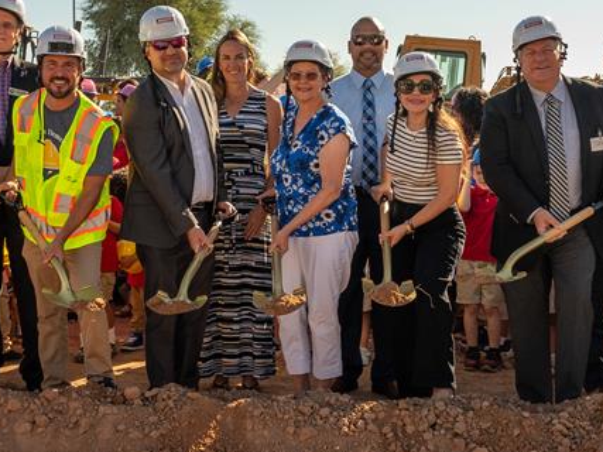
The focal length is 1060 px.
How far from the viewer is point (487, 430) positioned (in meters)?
4.75

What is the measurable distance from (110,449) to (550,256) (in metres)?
2.27

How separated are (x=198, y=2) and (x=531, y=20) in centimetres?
3773

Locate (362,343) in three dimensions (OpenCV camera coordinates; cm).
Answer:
(40, 78, 699)

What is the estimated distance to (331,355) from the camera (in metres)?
5.45

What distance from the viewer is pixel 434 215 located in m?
5.22

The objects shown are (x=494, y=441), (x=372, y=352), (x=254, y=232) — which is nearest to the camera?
(x=494, y=441)

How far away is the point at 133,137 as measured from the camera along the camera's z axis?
5.25m

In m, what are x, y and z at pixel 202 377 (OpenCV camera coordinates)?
(-0.57, 0.88, 6.23)

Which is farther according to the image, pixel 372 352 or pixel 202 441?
pixel 372 352

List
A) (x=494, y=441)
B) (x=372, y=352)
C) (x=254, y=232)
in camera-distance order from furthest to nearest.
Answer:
1. (x=372, y=352)
2. (x=254, y=232)
3. (x=494, y=441)

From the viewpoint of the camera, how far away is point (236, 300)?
6.02 m

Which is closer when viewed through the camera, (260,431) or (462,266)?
(260,431)

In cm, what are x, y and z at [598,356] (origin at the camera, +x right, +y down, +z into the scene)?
(164, 72, 571)

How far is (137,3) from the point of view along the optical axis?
40.9 meters

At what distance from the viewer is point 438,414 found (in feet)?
15.8

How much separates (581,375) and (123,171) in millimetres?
3435

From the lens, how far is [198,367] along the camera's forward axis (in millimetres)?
5773

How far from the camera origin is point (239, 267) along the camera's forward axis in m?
5.96

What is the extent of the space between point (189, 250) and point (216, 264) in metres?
0.45

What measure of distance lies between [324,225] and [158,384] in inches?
46.6

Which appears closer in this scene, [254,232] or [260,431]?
[260,431]

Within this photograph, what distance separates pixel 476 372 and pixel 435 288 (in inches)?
81.7
